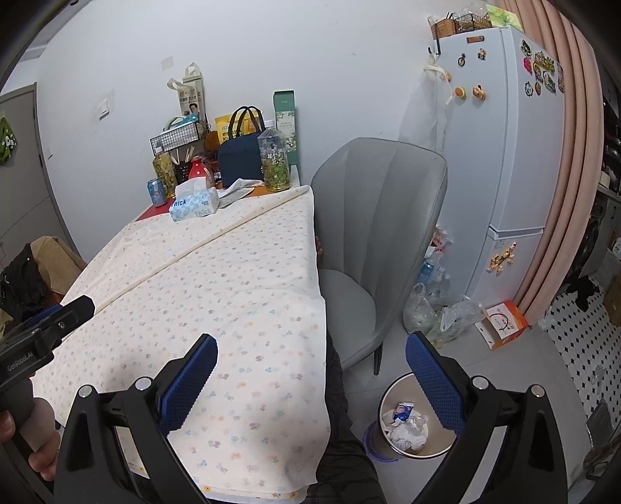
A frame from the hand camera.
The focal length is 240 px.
**Give the range difference of the orange box at <505, 324> relative to the grey chair at <373, 233>.**
approx. 21.2 cm

**Give the range difference of the spot at pixel <337, 176> relative to the round waste bin at <439, 452>.**
approx. 36.8 cm

**Give the range difference of the spot at pixel <307, 237> relative to the spot at pixel <293, 412>.**
approx. 28.6 cm

**Give the range difference of the spot at pixel <395, 262> relative to the spot at pixel <199, 250>.**
approx. 8.1 cm

**how far is the round waste bin at <439, 452> from the grey chair at <373, 233> in real life**
approx. 63.1 cm

**Which is farther away in this picture, the spot at pixel <399, 268> or the spot at pixel <214, 401>?**
the spot at pixel <399, 268>

**Could you tell me how far apart the spot at pixel <199, 250> and the orange box at <505, 324> really are?**
approx. 136.2 cm

